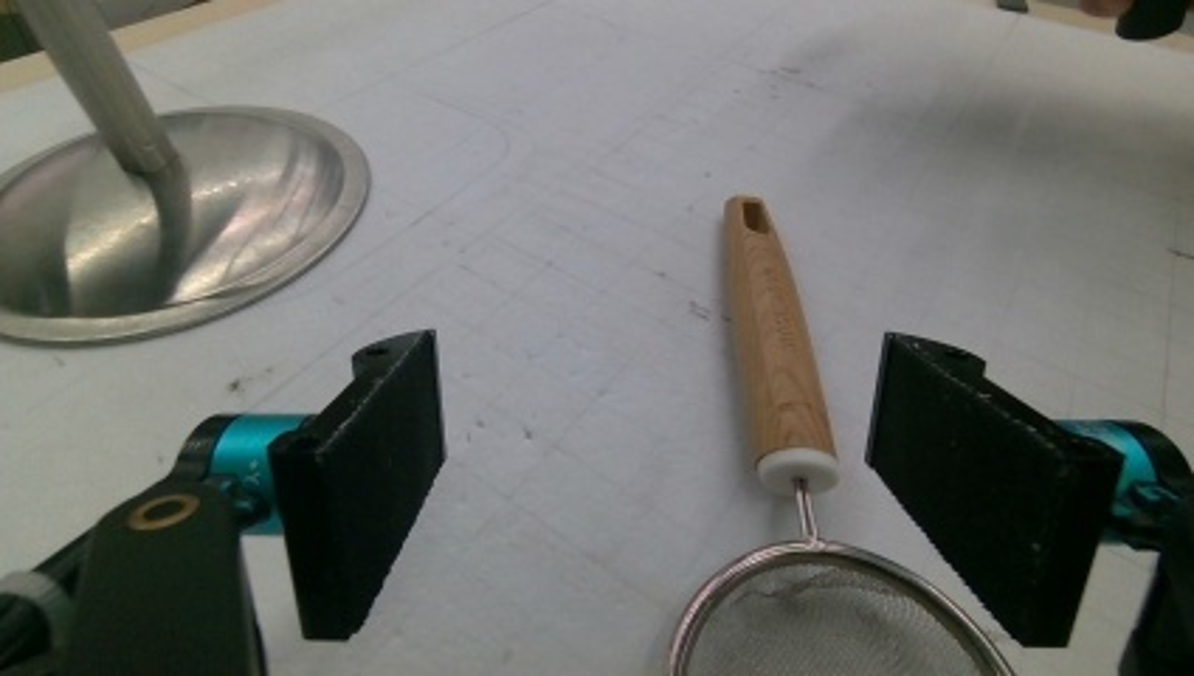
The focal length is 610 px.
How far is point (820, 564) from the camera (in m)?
0.14
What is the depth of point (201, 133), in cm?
25.6
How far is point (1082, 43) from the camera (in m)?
0.38
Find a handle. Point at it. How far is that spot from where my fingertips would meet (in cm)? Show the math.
Where the fingertips would meet: at (649, 378), depth ≈ 11.4 cm
Handle: at (778, 364), depth ≈ 17.0 cm
Forward = object depth − fingertip depth = 17.0 − 11.4 = 5.6 cm
Right of the fingertips ≈ 4.1 cm
Down from the fingertips ≈ 0.0 cm
Straight-line distance = √(forward² + right² + down²) = √(5.6² + 4.1² + 0.0²) = 6.9 cm
